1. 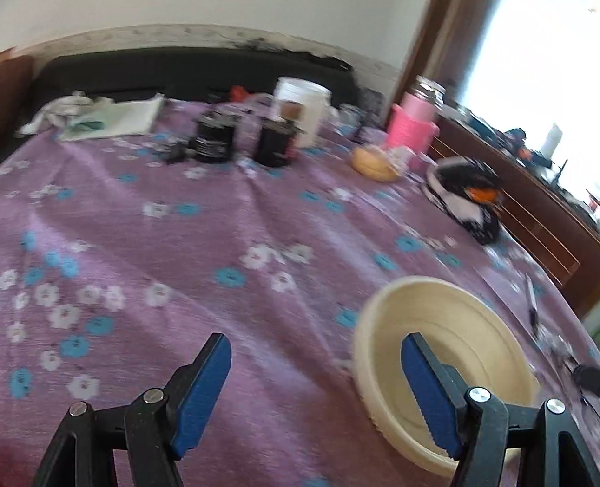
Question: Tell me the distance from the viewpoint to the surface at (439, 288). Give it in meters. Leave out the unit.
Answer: 0.192

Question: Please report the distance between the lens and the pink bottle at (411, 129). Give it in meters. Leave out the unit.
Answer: 0.466

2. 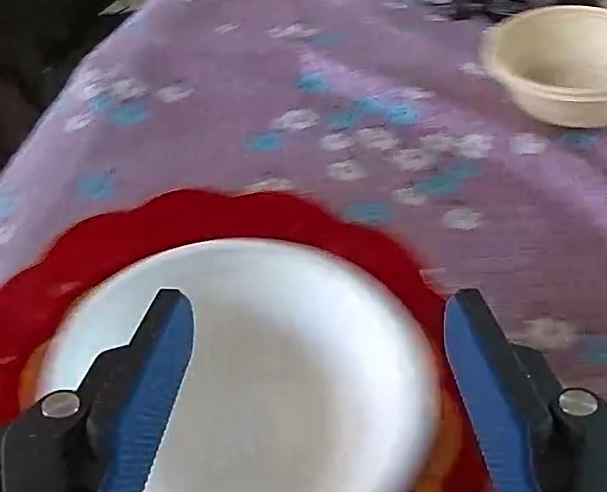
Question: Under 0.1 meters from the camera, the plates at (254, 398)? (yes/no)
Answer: no

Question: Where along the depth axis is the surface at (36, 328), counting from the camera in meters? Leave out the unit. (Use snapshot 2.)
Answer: 0.196

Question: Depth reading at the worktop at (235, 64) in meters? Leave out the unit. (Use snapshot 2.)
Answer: 0.405

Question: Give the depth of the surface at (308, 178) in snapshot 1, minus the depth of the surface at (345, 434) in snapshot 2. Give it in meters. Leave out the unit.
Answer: 0.202

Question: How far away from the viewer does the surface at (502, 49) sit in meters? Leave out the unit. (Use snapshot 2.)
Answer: 0.381

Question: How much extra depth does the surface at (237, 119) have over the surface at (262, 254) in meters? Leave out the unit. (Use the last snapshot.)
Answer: 0.145

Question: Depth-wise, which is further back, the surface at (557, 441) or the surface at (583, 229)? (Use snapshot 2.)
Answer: surface at (583, 229)

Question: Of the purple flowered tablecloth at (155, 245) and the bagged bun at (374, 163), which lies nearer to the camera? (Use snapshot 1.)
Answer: purple flowered tablecloth

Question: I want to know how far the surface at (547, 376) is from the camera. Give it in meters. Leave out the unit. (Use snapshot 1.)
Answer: 0.198

